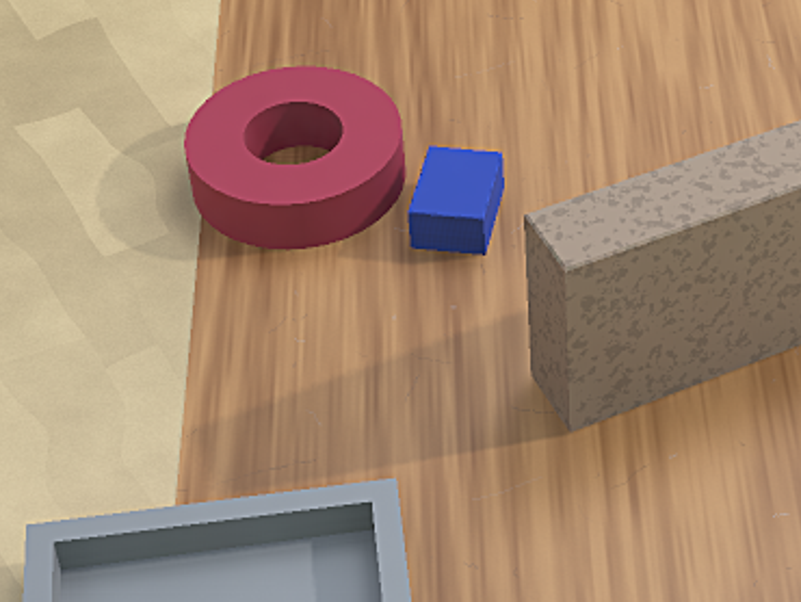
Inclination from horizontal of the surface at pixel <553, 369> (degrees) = 90
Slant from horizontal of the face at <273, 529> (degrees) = 90
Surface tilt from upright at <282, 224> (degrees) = 0
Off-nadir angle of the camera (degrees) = 46
